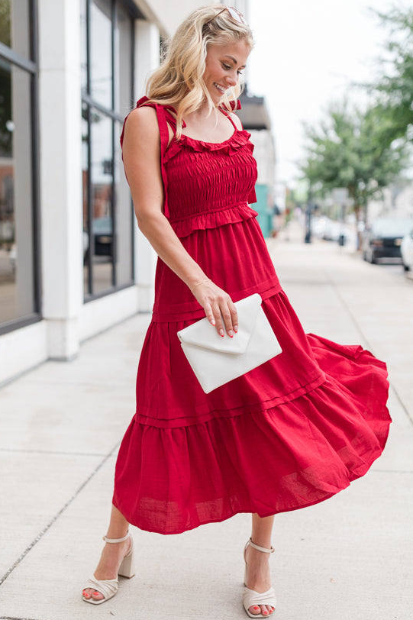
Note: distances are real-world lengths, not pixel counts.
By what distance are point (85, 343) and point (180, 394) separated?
5509mm

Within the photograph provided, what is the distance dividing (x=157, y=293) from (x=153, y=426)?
1.48 ft

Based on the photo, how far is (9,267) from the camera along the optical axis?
18.8 m

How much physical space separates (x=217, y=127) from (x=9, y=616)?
180 centimetres

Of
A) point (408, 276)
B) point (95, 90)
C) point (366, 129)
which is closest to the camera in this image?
point (95, 90)

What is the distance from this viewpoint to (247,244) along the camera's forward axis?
2.39 meters

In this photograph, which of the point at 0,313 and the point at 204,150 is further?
the point at 0,313

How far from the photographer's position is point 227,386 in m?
2.32

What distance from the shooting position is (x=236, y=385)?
2.32m

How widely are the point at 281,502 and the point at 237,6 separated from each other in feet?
86.0

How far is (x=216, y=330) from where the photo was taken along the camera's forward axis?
2.16 meters

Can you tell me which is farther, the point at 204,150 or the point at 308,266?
the point at 308,266

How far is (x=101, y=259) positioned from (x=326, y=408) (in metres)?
7.90

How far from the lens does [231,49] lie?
2.26 m

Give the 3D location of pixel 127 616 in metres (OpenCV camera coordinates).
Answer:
(-0.27, 1.05, 2.45)

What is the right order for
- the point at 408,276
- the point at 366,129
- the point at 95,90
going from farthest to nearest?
1. the point at 366,129
2. the point at 408,276
3. the point at 95,90

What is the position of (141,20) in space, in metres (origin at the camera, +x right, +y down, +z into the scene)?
(-0.94, -4.18, 10.22)

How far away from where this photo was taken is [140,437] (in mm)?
2360

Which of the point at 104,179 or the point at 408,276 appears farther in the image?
the point at 408,276

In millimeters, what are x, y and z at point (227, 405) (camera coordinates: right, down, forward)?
(69, 308, 2320)

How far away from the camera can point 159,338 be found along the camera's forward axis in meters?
2.36

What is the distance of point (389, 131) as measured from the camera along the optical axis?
16367mm

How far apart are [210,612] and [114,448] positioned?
1.86 meters
